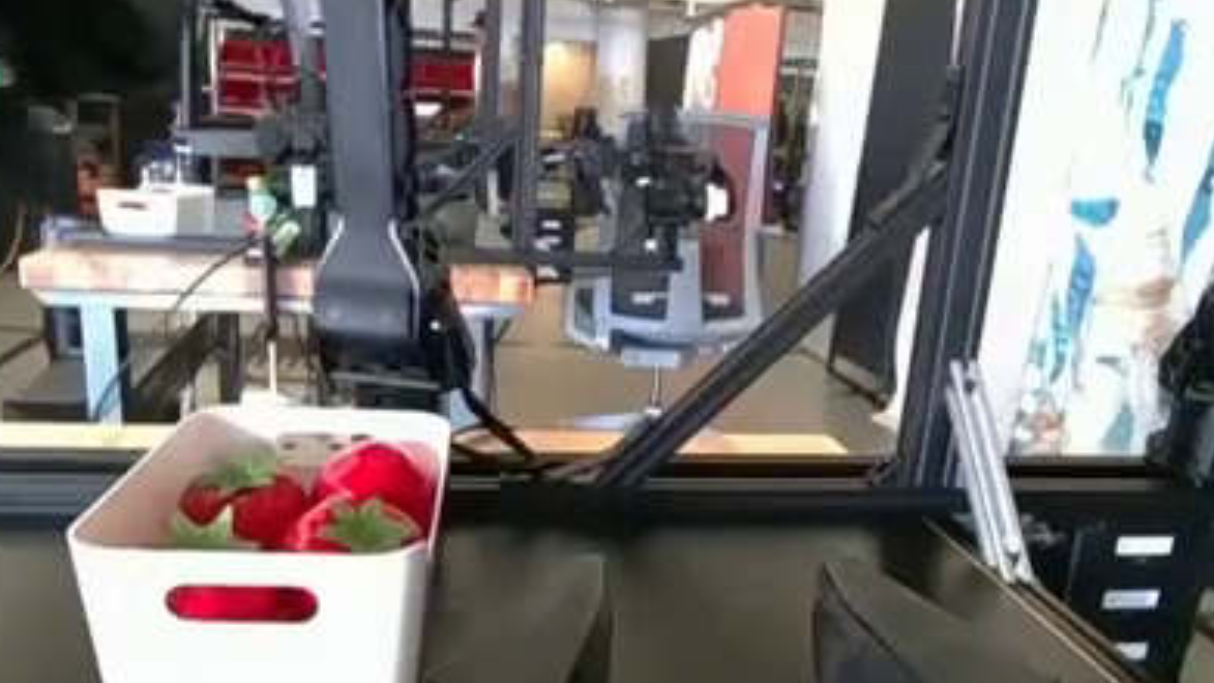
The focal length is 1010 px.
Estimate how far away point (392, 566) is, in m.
0.39
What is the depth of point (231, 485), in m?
0.49
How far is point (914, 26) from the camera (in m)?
3.78
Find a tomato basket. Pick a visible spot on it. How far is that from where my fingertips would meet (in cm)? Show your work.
Where the fingertips would meet: at (723, 609), depth ≈ 11.0 cm
Tomato basket: at (318, 675), depth ≈ 39.7 cm
Ahead = object depth - fingertip depth = 39.7 - 11.0 = 28.7 cm
Right of the fingertips ≈ -13.3 cm
Down from the fingertips ≈ 7.7 cm
Total distance = sqrt(ahead^2 + right^2 + down^2) = sqrt(28.7^2 + (-13.3)^2 + 7.7^2) = 32.6 cm
